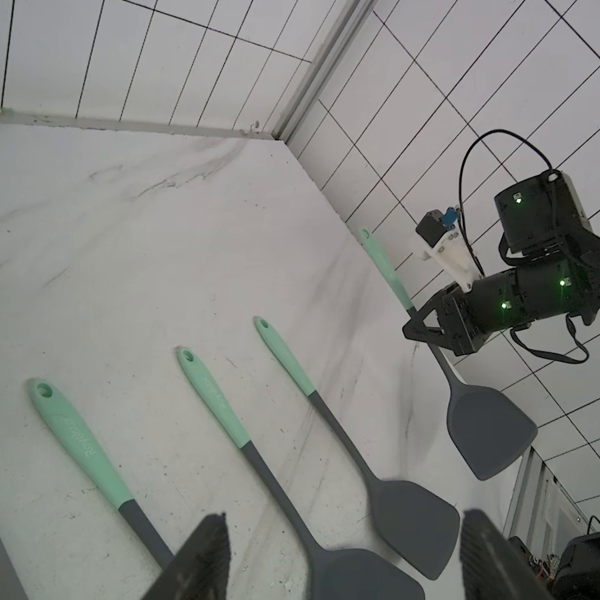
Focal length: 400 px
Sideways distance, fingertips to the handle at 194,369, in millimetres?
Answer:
139mm left
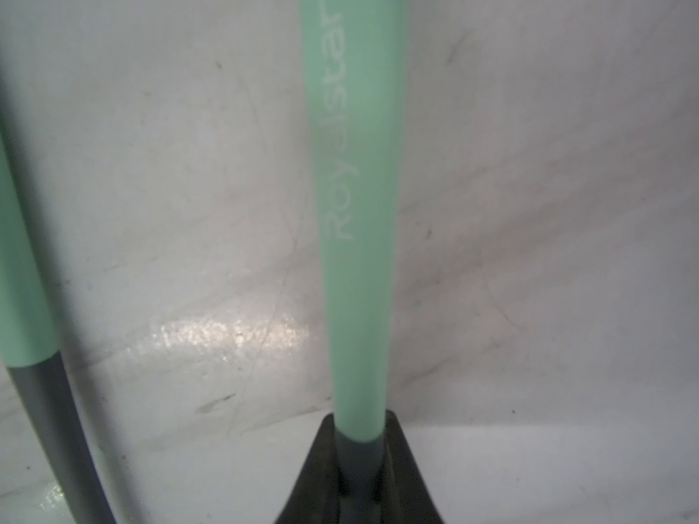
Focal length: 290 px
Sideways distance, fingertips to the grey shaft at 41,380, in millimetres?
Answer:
97mm left
